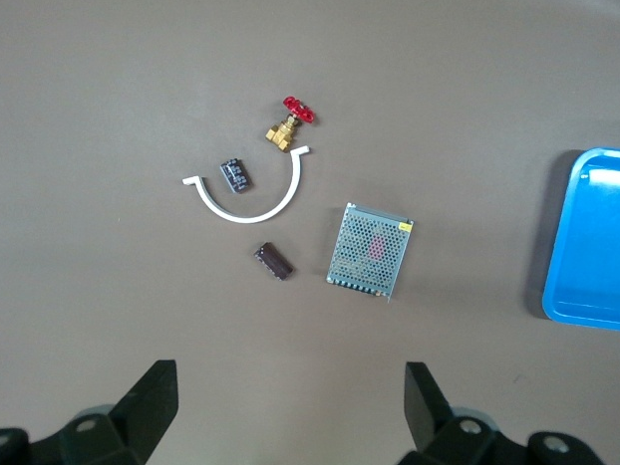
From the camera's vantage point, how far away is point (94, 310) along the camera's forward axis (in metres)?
0.658

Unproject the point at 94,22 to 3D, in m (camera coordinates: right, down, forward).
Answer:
(-0.328, -0.320, 0.591)

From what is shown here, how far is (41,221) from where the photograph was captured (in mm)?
641

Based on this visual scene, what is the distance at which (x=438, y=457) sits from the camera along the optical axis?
8.6 centimetres

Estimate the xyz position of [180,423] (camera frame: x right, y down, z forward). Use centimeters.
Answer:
(-22.8, 33.9, 67.8)

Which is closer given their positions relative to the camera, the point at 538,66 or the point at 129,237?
the point at 538,66

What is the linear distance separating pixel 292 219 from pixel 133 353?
14.36 inches

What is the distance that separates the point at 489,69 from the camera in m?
0.562

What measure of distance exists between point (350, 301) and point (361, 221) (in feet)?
0.462

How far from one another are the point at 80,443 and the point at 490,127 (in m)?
0.616

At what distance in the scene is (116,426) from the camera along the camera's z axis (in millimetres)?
111

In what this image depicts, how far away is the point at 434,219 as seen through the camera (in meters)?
0.598

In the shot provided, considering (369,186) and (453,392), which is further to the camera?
(453,392)

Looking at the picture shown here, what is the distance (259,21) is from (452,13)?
28.1cm

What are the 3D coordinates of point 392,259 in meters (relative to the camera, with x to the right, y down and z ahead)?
(0.122, 0.040, 0.572)

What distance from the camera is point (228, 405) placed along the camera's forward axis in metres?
0.667

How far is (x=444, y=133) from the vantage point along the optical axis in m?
0.579

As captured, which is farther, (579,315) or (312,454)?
(312,454)

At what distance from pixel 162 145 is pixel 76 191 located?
16.6 cm

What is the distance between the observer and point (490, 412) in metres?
0.636

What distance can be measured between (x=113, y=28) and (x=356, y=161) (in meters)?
0.422
